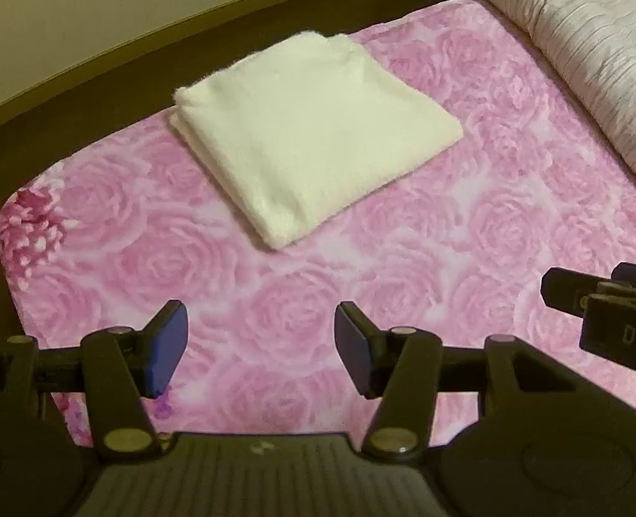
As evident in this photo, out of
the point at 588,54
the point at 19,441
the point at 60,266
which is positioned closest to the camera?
the point at 19,441

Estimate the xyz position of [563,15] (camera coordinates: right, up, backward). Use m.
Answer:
(0.448, 0.402, -0.631)

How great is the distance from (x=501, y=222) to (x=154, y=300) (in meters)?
0.432

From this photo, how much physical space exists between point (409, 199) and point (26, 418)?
1.726 ft

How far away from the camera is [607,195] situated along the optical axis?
0.621 meters

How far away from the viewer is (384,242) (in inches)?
20.50

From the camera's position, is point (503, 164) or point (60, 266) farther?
point (503, 164)

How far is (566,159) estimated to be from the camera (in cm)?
63.5

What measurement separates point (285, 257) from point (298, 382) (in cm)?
13.5

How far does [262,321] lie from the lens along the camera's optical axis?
1.503 ft

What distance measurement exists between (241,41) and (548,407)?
147.7cm

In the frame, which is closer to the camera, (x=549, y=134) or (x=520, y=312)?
(x=520, y=312)

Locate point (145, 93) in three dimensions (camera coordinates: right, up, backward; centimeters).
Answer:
(-50.6, 48.3, -121.1)

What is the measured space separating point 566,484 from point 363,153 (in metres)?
0.496

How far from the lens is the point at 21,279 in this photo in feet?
1.314

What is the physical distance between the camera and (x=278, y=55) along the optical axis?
54.0 cm

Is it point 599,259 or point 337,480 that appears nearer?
point 337,480

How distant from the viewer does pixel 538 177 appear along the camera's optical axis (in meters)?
0.607

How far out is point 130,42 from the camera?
115.6 cm

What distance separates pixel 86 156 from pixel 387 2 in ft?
4.604

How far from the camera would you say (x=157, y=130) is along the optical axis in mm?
511

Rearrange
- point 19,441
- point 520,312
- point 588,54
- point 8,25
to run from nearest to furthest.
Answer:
point 19,441 → point 520,312 → point 588,54 → point 8,25

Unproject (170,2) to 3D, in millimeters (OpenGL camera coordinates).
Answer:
(-413, 733, -1108)
